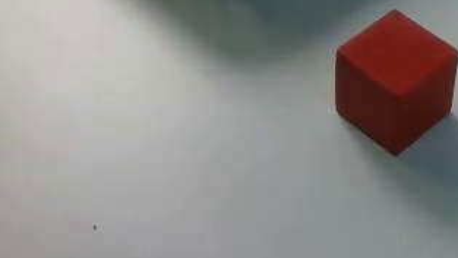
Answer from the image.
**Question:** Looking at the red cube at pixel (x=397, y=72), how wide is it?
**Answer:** Something like 73 millimeters.

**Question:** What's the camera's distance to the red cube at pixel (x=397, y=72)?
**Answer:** The camera is 475 millimeters from the red cube at pixel (x=397, y=72).

